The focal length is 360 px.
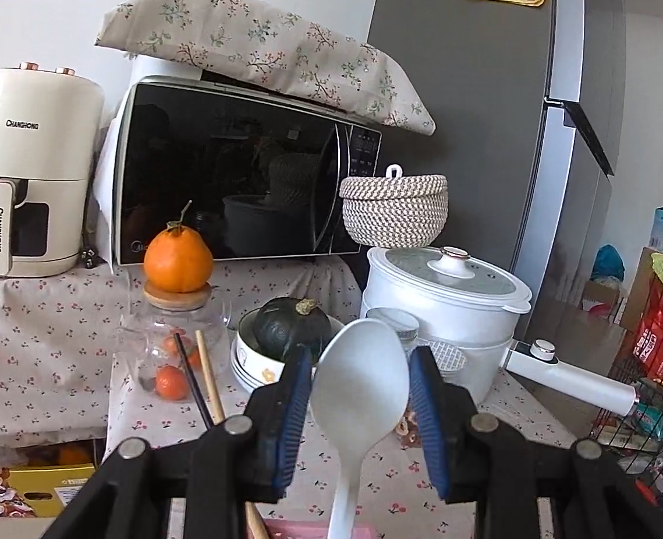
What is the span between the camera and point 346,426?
0.127 meters

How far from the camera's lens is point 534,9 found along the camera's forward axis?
1.661 feet

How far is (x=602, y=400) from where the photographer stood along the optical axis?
0.337m

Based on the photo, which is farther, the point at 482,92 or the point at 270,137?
the point at 482,92

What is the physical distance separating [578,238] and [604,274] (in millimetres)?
1829

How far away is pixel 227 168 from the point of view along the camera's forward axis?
18.86 inches

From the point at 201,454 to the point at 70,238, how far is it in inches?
20.25

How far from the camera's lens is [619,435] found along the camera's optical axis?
0.413m

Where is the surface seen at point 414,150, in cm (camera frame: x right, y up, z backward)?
(19.0, 27.6, -78.4)

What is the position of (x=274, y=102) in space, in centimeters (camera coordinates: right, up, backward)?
(-8.7, 24.4, -48.3)

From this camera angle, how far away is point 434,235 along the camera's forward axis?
512mm

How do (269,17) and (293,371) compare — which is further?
(269,17)

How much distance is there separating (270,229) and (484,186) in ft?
1.404

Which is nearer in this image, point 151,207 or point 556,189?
point 151,207

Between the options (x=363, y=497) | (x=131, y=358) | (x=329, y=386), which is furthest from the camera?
(x=131, y=358)

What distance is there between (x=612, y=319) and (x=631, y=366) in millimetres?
2191

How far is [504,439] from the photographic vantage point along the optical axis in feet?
0.218

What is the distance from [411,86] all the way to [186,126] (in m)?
0.403

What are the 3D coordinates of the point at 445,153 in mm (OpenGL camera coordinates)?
(246, 254, -725)

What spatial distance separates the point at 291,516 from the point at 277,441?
0.260m

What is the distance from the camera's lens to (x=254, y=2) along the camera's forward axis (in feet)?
1.267

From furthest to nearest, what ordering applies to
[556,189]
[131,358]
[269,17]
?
1. [556,189]
2. [269,17]
3. [131,358]

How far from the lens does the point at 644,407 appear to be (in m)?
0.368
